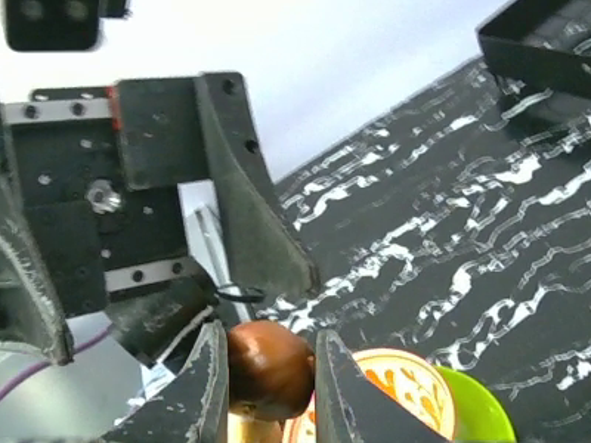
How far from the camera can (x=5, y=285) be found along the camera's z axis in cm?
20.7

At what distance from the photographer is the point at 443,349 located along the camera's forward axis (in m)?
0.444

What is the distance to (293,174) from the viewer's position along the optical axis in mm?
748

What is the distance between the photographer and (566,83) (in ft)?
1.868

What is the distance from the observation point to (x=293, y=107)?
751 mm

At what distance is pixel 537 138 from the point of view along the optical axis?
0.578 meters

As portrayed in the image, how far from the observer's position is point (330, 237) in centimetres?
61.6

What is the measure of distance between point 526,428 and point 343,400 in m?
0.326

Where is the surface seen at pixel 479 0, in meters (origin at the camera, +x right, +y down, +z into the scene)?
(0.231, -0.276, 0.750)

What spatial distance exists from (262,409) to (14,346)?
121 mm

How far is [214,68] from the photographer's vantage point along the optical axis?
0.705 m

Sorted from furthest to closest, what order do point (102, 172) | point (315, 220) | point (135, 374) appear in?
point (315, 220) > point (135, 374) > point (102, 172)

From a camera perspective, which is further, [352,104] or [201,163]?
[352,104]

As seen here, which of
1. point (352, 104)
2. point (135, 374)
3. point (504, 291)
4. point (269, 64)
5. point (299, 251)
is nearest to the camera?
point (299, 251)

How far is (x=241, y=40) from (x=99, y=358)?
406 mm

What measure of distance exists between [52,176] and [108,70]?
45.7cm

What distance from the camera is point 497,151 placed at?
59.3 centimetres

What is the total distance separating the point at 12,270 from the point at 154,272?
0.265ft

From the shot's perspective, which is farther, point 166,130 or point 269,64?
point 269,64

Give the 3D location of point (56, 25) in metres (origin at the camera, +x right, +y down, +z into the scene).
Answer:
(-0.102, -0.084, 0.251)

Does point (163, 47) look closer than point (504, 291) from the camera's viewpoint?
No

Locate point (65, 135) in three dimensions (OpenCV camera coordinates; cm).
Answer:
(-10.2, -3.8, 25.7)

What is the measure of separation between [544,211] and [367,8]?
35.4 centimetres
